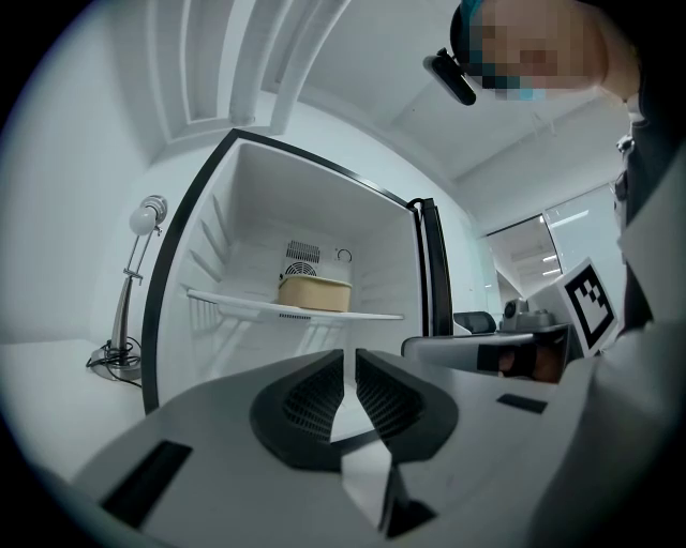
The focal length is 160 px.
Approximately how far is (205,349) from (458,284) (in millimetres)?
1516

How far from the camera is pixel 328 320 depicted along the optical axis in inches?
16.27

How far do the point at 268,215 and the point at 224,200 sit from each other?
0.543ft

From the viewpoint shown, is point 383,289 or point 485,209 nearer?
point 383,289

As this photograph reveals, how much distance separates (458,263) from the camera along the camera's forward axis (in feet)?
4.124

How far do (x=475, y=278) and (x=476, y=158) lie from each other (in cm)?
202.8

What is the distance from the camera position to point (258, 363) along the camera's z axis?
0.998 ft

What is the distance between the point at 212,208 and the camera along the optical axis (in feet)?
0.587

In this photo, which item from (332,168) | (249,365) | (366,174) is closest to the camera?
(332,168)

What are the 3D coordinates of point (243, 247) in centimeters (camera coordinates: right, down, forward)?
(-24.0, -5.7, 34.8)

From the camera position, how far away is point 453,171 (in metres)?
2.147

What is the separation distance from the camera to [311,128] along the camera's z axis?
32.06 inches

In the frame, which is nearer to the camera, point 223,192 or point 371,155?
point 223,192

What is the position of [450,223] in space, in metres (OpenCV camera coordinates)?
(1.054, -0.482, 1.402)

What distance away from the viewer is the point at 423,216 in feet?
1.100

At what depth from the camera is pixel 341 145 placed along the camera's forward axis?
0.899 m

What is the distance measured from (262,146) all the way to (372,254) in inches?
13.84
